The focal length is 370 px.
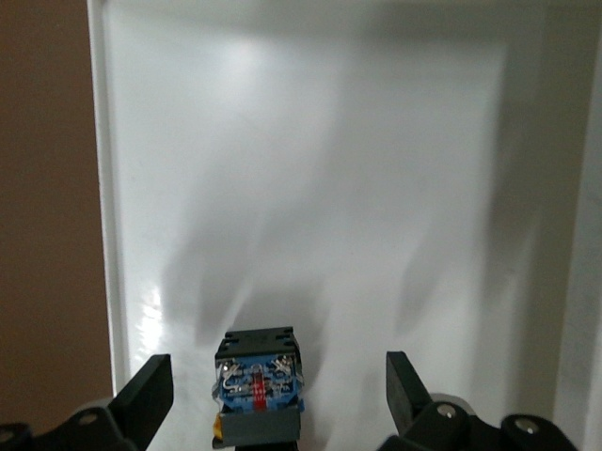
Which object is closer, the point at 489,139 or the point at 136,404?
the point at 136,404

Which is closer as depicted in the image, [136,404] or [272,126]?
[136,404]

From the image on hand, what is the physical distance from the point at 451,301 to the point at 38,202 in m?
0.205

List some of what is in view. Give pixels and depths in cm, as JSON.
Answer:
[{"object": "button", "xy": [259, 383], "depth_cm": 14.8}]

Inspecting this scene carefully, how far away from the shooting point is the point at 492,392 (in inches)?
7.52

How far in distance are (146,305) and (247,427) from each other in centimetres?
7.3

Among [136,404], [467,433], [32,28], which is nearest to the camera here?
[467,433]

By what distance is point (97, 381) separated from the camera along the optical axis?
182 millimetres

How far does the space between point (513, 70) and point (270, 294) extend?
154 millimetres

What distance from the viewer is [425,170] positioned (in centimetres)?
17.1

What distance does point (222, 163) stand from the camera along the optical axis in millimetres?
165

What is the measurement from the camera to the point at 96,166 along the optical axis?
6.50 inches

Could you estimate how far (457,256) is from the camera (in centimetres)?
17.8

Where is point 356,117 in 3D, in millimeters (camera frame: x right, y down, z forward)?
(25, -50, 166)

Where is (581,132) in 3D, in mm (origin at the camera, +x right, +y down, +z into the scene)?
(134, -45, 173)

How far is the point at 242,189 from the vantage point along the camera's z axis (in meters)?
0.168

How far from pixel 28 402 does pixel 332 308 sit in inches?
6.36

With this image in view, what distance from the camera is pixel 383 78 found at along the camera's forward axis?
164 millimetres
